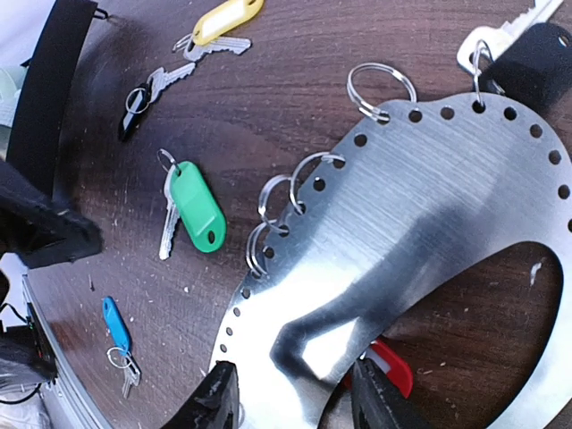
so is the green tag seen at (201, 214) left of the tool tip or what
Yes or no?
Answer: Yes
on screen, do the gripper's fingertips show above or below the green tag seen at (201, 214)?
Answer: The gripper's fingertips appear below the green tag seen at (201, 214) in the picture.
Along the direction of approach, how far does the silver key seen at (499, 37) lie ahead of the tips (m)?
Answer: Approximately 0.025 meters.
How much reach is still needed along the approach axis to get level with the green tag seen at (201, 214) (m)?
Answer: That'd be 0.061 meters.
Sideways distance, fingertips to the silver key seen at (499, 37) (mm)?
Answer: Best guess: 67 millimeters right.
